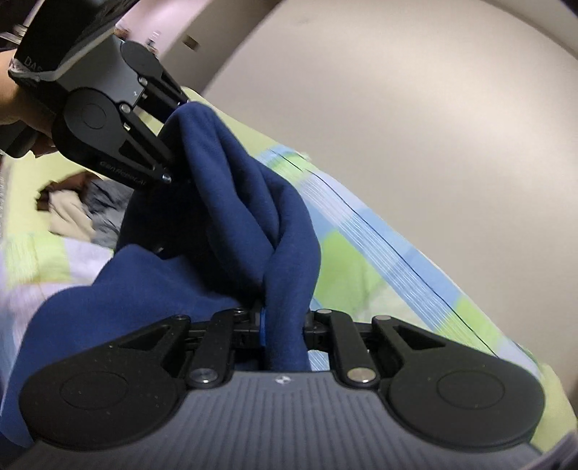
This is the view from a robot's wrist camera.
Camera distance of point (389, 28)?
~83.3 cm.
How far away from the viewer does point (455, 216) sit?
~67.7 cm.
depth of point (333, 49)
~96.7 cm.
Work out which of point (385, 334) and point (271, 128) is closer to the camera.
Point (385, 334).
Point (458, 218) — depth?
~67.1 cm.
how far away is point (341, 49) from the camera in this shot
~94.8 cm.
